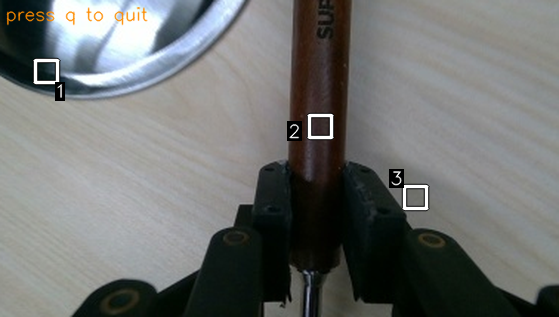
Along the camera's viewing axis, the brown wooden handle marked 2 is 8.6 cm out.
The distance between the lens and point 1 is 13.6 cm.
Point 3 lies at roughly 12.0 cm from the camera.
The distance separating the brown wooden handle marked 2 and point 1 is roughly 12.4 cm.
